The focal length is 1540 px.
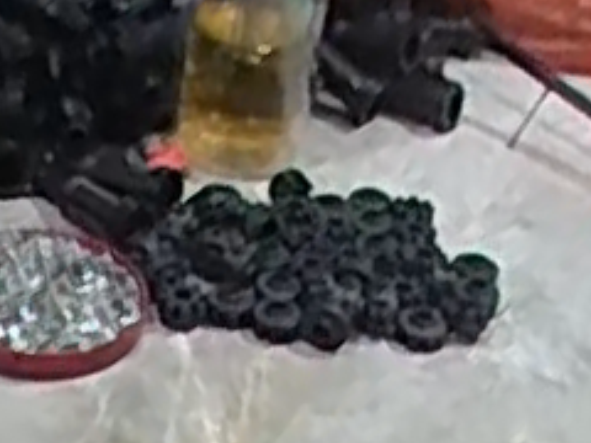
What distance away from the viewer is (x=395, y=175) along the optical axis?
70.8cm

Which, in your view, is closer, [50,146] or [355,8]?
[50,146]

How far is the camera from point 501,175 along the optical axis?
721 millimetres

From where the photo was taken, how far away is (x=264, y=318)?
0.586m

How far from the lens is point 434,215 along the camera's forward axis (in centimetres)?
66.7

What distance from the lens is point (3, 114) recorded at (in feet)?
2.109

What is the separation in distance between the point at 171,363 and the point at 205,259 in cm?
5.6

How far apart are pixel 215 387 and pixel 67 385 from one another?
0.053m

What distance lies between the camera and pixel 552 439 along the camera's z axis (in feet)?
1.817

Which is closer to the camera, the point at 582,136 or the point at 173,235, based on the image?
the point at 173,235

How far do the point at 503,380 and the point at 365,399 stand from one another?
5.6 cm

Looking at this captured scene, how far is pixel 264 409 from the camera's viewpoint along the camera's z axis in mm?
548

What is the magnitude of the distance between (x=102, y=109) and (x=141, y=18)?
62mm

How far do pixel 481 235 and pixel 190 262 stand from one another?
14.0cm

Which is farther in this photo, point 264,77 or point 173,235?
point 264,77

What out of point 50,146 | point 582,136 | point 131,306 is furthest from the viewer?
point 582,136

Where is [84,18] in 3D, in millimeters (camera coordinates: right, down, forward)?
(-96, -93, 695)

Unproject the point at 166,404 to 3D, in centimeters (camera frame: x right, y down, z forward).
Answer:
(-4.5, 6.4, 54.0)

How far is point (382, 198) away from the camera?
67.1 centimetres

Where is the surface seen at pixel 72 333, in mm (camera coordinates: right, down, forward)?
(-82, 41, 564)

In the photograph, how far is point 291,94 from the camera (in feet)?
2.270

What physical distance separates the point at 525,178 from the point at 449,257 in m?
0.104

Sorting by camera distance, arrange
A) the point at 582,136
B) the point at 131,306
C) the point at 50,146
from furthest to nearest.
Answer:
1. the point at 582,136
2. the point at 50,146
3. the point at 131,306
